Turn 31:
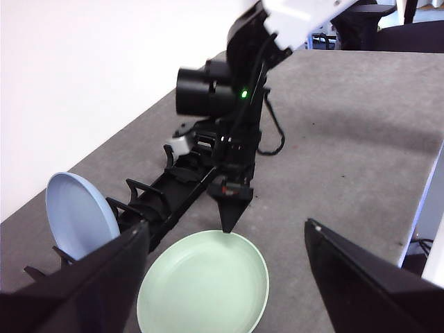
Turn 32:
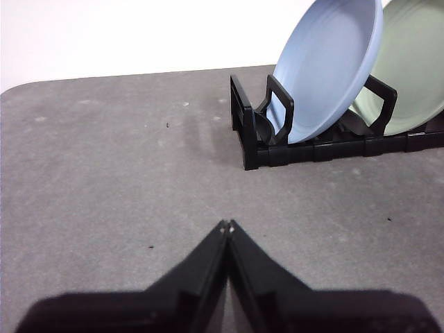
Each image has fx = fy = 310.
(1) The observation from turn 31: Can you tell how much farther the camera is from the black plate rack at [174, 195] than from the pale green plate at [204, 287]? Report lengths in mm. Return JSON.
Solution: {"result_mm": 158}
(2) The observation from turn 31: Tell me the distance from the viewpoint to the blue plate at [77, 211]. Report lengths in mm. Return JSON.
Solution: {"result_mm": 544}
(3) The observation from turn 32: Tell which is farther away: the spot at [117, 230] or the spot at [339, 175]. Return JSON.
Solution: {"result": "spot at [339, 175]"}
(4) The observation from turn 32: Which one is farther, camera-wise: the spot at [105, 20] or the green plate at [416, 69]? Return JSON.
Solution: {"result": "spot at [105, 20]"}
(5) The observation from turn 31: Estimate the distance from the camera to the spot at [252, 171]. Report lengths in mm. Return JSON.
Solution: {"result_mm": 451}
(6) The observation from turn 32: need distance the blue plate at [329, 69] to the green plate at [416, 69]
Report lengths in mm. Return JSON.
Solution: {"result_mm": 107}
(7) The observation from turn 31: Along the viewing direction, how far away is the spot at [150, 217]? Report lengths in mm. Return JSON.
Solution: {"result_mm": 595}
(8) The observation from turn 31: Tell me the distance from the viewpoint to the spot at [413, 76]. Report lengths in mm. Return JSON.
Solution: {"result_mm": 775}
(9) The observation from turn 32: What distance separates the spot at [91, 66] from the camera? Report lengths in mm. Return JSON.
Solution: {"result_mm": 673}
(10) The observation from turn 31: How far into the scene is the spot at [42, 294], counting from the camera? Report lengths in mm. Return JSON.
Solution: {"result_mm": 76}
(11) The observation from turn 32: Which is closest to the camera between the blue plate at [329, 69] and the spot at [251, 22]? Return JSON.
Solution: {"result": "blue plate at [329, 69]"}
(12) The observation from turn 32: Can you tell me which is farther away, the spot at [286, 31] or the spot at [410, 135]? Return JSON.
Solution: {"result": "spot at [286, 31]"}
